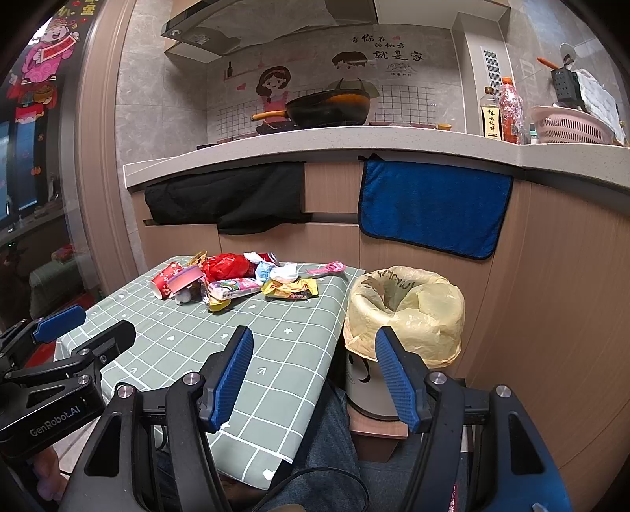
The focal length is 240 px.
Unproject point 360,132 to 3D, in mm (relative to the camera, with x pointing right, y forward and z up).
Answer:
(104, 471, 297)

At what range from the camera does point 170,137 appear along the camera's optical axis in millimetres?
944

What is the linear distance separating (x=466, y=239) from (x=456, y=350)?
0.911 feet

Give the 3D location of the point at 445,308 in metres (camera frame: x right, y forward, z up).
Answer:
(0.233, 0.378, -0.074)

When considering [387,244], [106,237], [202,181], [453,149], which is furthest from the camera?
[106,237]

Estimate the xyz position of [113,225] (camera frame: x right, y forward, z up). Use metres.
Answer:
(-0.832, 0.739, 0.170)

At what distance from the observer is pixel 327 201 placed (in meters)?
0.586

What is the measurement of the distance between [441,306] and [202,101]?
5.009 feet

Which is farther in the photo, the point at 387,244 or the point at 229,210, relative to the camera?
the point at 229,210

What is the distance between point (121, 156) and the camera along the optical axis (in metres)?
0.702

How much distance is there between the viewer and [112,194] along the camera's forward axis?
706 mm

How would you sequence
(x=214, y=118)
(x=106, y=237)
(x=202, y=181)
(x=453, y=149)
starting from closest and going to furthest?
1. (x=453, y=149)
2. (x=202, y=181)
3. (x=106, y=237)
4. (x=214, y=118)

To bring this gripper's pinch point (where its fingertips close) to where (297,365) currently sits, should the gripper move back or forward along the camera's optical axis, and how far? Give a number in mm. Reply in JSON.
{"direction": "forward", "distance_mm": 192}

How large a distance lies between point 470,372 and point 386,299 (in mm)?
466

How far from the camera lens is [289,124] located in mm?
1052

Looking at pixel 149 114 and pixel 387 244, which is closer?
pixel 387 244

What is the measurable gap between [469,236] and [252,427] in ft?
1.911

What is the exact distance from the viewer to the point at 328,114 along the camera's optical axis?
685mm

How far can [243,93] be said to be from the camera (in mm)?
1036

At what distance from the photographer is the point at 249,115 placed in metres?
1.083

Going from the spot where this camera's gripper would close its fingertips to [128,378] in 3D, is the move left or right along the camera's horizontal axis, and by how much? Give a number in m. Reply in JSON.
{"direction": "left", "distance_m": 0.286}

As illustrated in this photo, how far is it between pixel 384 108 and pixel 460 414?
3.828 ft

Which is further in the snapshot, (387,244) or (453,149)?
(387,244)

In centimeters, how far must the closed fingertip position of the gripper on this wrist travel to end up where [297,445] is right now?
17.8

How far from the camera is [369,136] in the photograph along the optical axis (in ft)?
1.537

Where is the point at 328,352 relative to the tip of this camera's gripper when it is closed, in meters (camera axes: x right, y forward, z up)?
(0.021, 0.225, -0.095)

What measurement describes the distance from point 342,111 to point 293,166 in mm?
313
